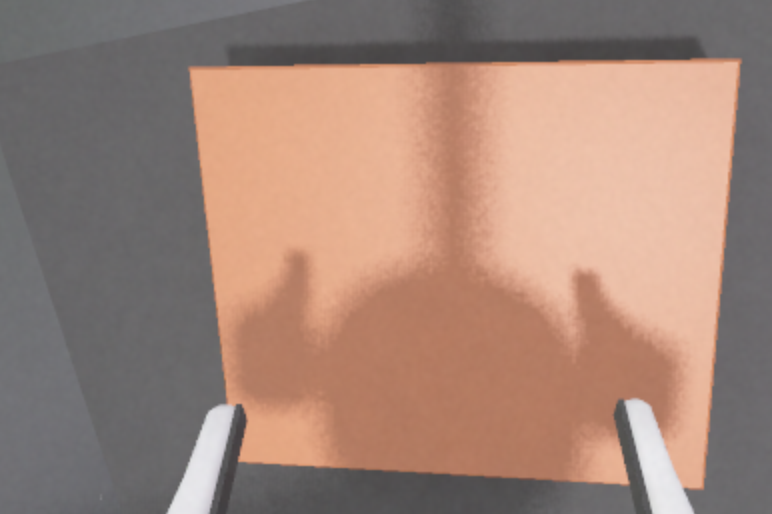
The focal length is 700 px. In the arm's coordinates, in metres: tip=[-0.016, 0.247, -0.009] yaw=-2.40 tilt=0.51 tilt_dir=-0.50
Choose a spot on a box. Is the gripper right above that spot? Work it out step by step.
Box: pixel (469, 259)
Spot straight below the gripper: (472, 303)
Offset right in the image ~ -0.001 m
Offset up in the image ~ 0.012 m
Image right, in the arm's axes = (cos(yaw), sin(yaw)) = (cos(-2.40), sin(-2.40)) = (-0.737, -0.675)
Image up, in the arm's axes = (-sin(yaw), cos(yaw)) = (0.675, -0.737)
Move = offset right * image right + offset up * image up = -0.001 * (-0.737, -0.675) + 0.012 * (0.675, -0.737) = (0.009, -0.008) m
New position = tip + move = (-0.016, 0.247) + (0.009, -0.008) = (-0.007, 0.239) m
Distance to move = sqrt(0.009**2 + (-0.008)**2) = 0.012 m
Lined up (within 0.02 m)? 0.012 < 0.02, so yes
